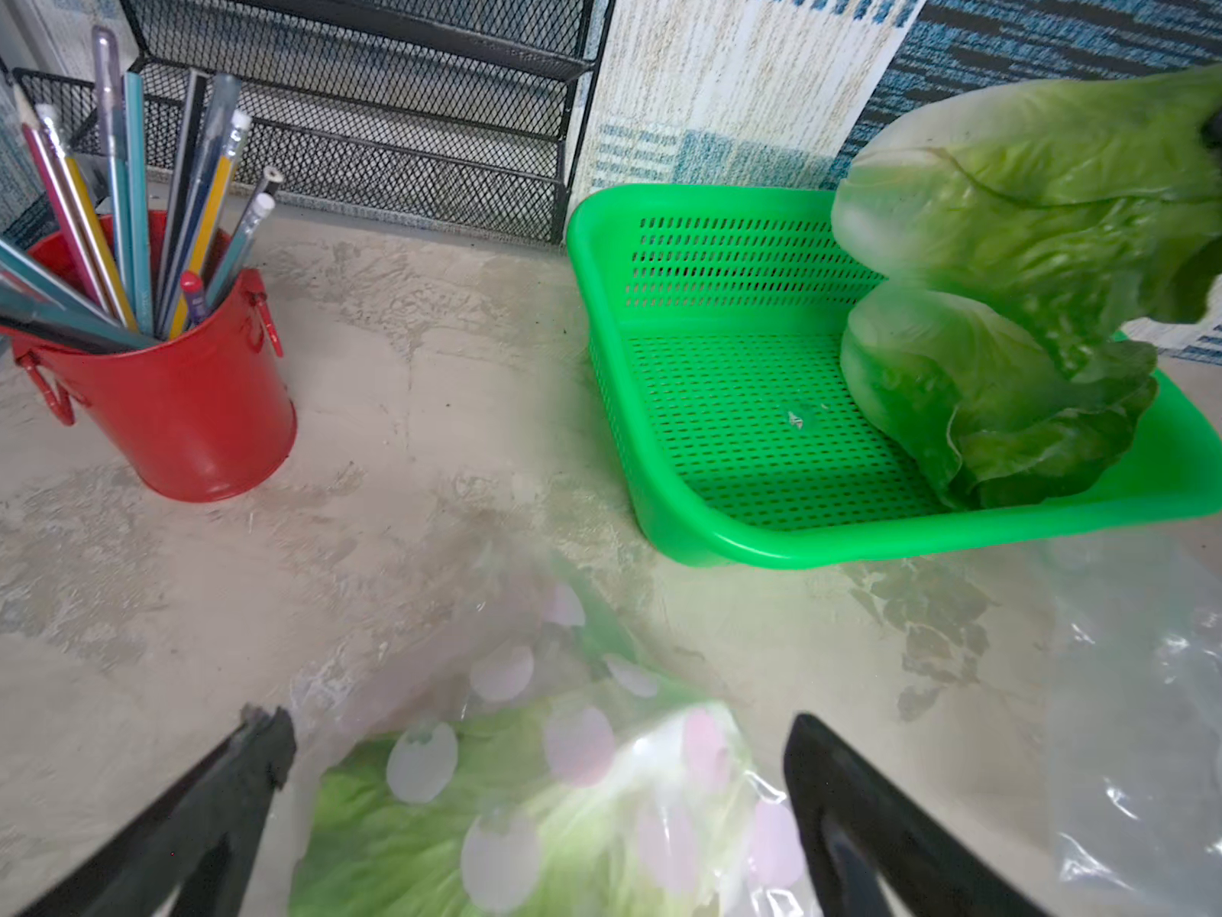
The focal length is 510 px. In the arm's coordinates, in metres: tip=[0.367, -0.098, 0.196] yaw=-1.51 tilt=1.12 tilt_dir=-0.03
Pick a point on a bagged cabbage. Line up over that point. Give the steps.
Bagged cabbage: at (1010, 437)
Going straight down, the gripper lands at: (489, 788)
Offset right in the picture ≈ 0.302 m
Offset up in the picture ≈ 0.168 m
Picture right, in the arm's axes = (cos(yaw), sin(yaw)) = (cos(-1.51), sin(-1.51)) = (0.061, -0.998)
Picture up, in the arm's axes = (-sin(yaw), cos(yaw)) = (0.998, 0.061)
Move = offset right * picture right + offset up * picture up = 0.302 * (0.061, -0.998) + 0.168 * (0.998, 0.061) = (0.186, -0.291) m
Goal = tip + move = (0.367, -0.098) + (0.186, -0.291) = (0.553, -0.389) m
Length of the move = sqrt(0.186^2 + (-0.291)^2) = 0.345 m
Lined up before moving (within 0.02 m)? 0.345 >= 0.02, so no
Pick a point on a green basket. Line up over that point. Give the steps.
Green basket: at (719, 281)
Going straight down, the gripper lands at: (489, 788)
Offset right in the picture ≈ 0.170 m
Offset up in the picture ≈ 0.323 m
Picture right, in the arm's axes = (cos(yaw), sin(yaw)) = (cos(-1.51), sin(-1.51)) = (0.061, -0.998)
Picture up, in the arm's axes = (-sin(yaw), cos(yaw)) = (0.998, 0.061)
Move = offset right * picture right + offset up * picture up = 0.170 * (0.061, -0.998) + 0.323 * (0.998, 0.061) = (0.333, -0.150) m
Goal = tip + move = (0.367, -0.098) + (0.333, -0.150) = (0.700, -0.248) m
Length of the move = sqrt(0.333^2 + (-0.150)^2) = 0.365 m
Lined up before moving (within 0.02 m)? 0.365 >= 0.02, so no
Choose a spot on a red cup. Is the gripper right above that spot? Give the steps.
Red cup: at (189, 403)
Going straight down, the gripper lands at: (489, 788)
Offset right in the picture ≈ -0.146 m
Offset up in the picture ≈ 0.142 m
Picture right, in the arm's axes = (cos(yaw), sin(yaw)) = (cos(-1.51), sin(-1.51)) = (0.061, -0.998)
Picture up, in the arm's axes = (-sin(yaw), cos(yaw)) = (0.998, 0.061)
Move = offset right * picture right + offset up * picture up = -0.146 * (0.061, -0.998) + 0.142 * (0.998, 0.061) = (0.133, 0.154) m
Goal = tip + move = (0.367, -0.098) + (0.133, 0.154) = (0.500, 0.056) m
Length of the move = sqrt(0.133^2 + 0.154^2) = 0.203 m
Lined up (within 0.02 m)? 0.203 >= 0.02, so no
